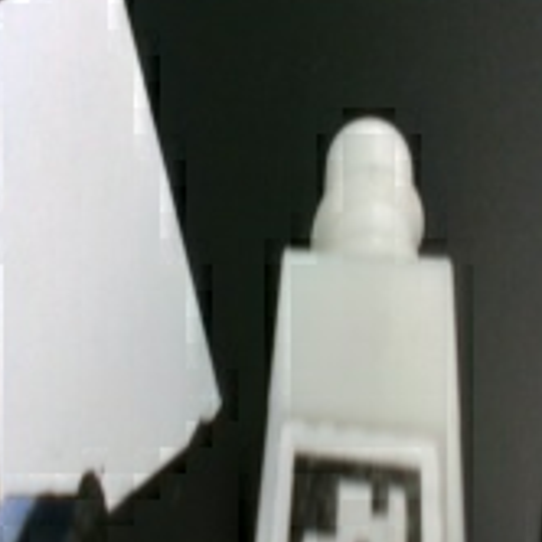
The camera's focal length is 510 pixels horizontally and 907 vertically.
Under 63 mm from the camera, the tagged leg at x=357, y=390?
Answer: Nope
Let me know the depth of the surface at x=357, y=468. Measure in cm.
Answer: The camera sees the surface at x=357, y=468 at a depth of 8.0 cm.
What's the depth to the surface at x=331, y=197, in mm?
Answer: The surface at x=331, y=197 sits 112 mm from the camera.
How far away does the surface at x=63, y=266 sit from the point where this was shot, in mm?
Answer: The surface at x=63, y=266 sits 143 mm from the camera.
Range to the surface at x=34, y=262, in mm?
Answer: The depth of the surface at x=34, y=262 is 145 mm.
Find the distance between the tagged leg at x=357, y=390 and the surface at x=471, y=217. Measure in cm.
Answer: Straight-line distance, the tagged leg at x=357, y=390 to the surface at x=471, y=217: 6.3 cm.
